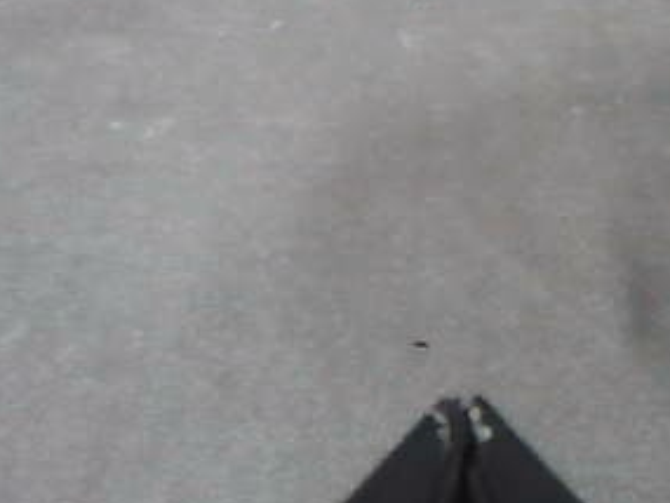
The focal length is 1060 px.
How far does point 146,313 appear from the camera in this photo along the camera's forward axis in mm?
319

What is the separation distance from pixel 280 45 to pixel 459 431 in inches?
13.87

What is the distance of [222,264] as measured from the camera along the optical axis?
0.34 m

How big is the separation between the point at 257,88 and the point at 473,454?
32.6 cm

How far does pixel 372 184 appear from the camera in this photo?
36.6cm

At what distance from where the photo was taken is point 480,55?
1.435ft

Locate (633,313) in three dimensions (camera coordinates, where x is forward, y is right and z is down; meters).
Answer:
(0.306, 0.087, 0.018)

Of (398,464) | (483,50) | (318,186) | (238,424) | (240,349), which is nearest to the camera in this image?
(398,464)

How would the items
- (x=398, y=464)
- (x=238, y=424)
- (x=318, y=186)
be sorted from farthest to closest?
(x=318, y=186) → (x=238, y=424) → (x=398, y=464)

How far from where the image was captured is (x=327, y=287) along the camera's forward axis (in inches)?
12.74

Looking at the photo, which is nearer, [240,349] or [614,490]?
[614,490]

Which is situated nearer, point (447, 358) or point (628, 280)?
point (447, 358)

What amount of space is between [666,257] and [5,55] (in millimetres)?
282

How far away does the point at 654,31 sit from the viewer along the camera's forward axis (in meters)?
0.45

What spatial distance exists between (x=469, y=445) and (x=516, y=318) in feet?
0.65

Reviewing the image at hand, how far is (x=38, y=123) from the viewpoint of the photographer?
0.41m

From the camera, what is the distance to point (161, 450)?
0.28 metres

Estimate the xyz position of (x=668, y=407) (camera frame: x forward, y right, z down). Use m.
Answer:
(0.276, 0.088, 0.042)

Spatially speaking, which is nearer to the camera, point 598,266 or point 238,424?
point 238,424

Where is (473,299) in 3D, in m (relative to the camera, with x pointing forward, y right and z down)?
(0.316, 0.041, 0.014)

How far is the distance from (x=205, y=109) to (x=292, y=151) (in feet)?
0.15

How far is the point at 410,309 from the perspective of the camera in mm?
314

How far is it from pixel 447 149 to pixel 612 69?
9.1cm
